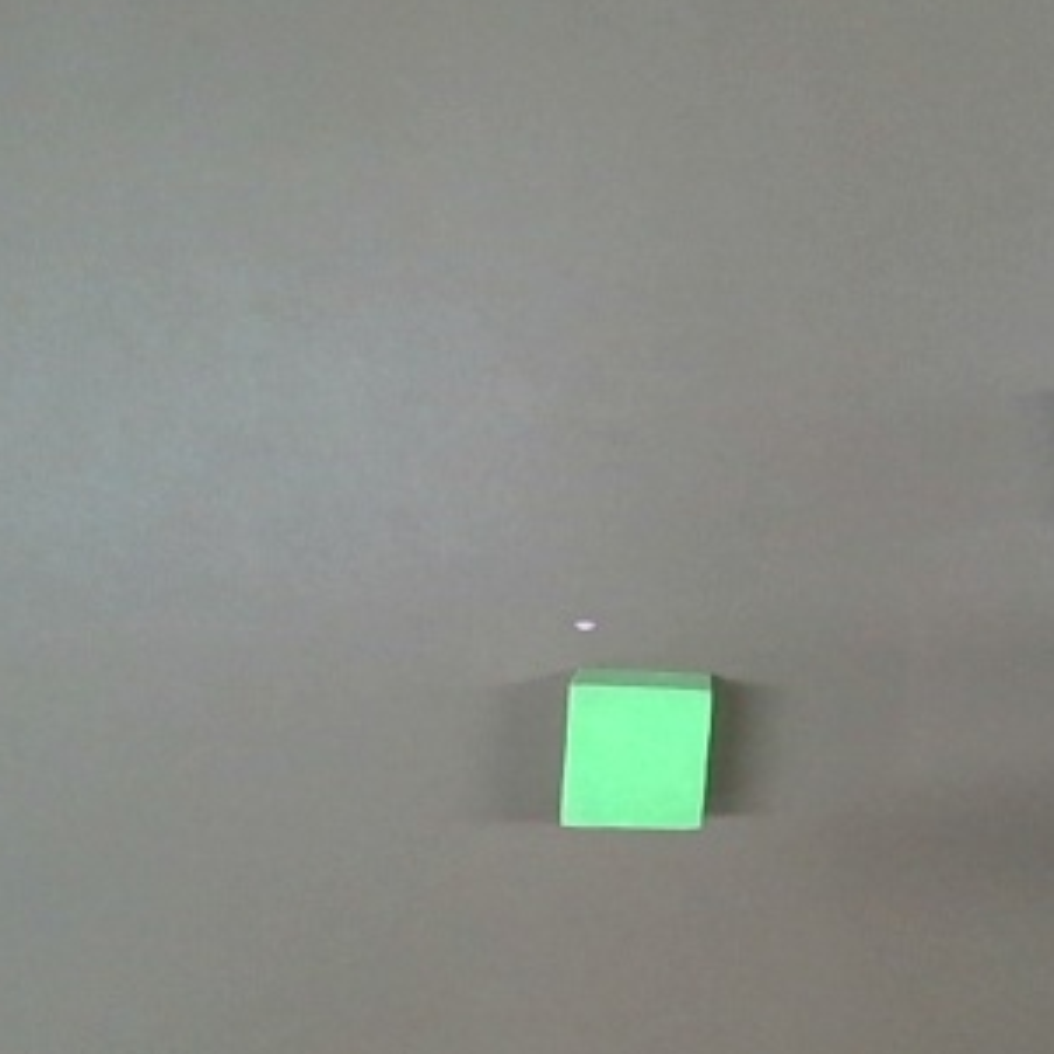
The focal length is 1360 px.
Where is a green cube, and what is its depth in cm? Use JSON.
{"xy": [639, 726], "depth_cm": 57.0}
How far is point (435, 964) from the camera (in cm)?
63.7
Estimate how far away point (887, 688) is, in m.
0.627
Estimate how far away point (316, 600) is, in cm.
62.1
